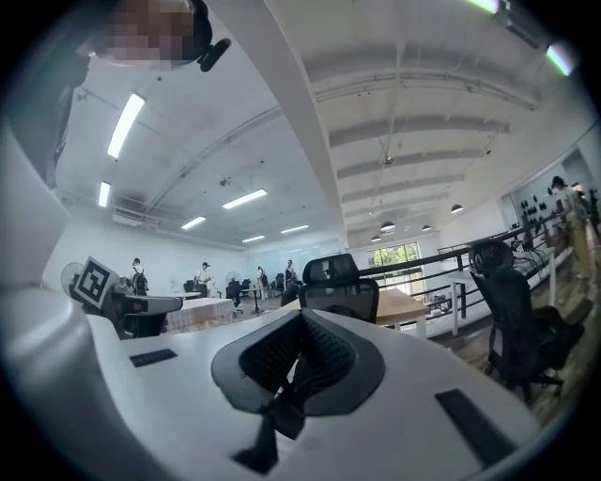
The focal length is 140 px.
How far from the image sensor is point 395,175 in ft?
13.199

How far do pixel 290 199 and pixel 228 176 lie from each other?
7.474 feet

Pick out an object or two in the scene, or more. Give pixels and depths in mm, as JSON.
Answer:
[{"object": "chair", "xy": [338, 283], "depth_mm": 830}]

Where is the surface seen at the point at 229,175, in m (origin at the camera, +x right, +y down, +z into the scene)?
(-1.849, -1.640, 3.243)

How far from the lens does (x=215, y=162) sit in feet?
8.848

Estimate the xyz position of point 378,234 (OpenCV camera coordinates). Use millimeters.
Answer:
(3870, -237, 6621)

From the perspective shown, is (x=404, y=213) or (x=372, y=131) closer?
(x=372, y=131)

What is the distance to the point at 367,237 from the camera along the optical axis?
6747mm

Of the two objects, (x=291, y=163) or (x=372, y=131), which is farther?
(x=291, y=163)

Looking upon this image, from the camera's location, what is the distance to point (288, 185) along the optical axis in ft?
13.532

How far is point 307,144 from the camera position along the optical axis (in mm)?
1121

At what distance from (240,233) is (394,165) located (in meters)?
6.543

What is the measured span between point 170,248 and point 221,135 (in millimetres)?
4577

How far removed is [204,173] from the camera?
2.916 meters

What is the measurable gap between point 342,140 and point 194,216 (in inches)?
219.77

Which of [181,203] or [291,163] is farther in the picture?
[181,203]

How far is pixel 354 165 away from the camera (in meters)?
3.694

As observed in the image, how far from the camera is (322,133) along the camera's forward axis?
102.9 cm
